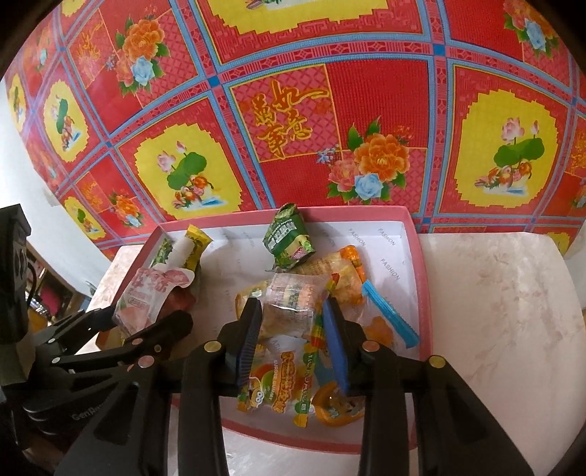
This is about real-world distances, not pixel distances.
| point-to-point distance the spot at pixel (277, 290)–the spot at pixel (225, 244) | 0.129 m |
| straight-line distance the spot at pixel (247, 272) to the spot at pixel (262, 378) | 0.103 m |
| the spot at pixel (221, 63) or the spot at pixel (226, 315) farther away | the spot at pixel (226, 315) |
| sensor-to-spot at pixel (247, 272) distance | 0.202 m |
| excess range of the spot at pixel (225, 244) relative to the spot at pixel (262, 378) | 0.117 m |
| lens-to-spot at pixel (277, 290) distance | 0.127 m |
